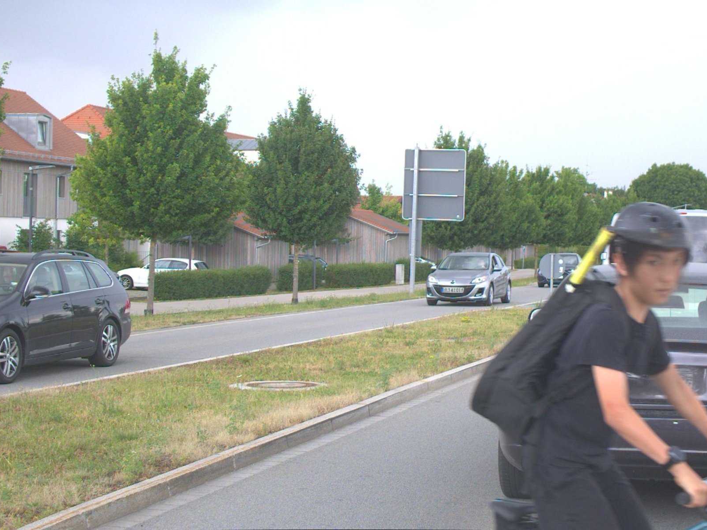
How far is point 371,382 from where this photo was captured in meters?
15.9

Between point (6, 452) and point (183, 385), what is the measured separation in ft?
17.8

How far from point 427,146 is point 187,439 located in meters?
50.1

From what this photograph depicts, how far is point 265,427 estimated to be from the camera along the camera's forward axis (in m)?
11.5

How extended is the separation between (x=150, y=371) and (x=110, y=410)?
5.22 meters

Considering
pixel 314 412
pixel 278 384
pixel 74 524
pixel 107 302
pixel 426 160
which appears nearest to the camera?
pixel 74 524

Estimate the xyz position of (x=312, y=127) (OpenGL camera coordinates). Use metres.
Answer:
(-1.36, 4.56, -50.47)

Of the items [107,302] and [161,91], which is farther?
[161,91]

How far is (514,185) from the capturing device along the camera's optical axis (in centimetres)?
7234

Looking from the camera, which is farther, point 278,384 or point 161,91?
point 161,91

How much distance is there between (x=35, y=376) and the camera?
1690 centimetres

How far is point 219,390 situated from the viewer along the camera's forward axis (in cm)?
1544

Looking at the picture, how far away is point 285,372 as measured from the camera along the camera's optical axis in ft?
57.3

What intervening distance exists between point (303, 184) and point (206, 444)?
1525 inches

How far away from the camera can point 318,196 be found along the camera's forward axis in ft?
162

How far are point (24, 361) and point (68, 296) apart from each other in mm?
1092

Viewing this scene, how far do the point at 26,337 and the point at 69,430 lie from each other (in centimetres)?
529

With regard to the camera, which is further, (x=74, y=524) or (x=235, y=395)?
(x=235, y=395)

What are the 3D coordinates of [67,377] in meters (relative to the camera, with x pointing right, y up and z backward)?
(-3.29, -1.29, -17.41)

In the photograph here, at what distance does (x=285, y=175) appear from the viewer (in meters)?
49.8

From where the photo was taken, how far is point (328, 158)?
49.8 metres

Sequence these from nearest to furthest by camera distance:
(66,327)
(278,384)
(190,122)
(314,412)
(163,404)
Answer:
1. (314,412)
2. (163,404)
3. (278,384)
4. (66,327)
5. (190,122)

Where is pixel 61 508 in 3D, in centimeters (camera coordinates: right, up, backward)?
(-160, -133, -829)
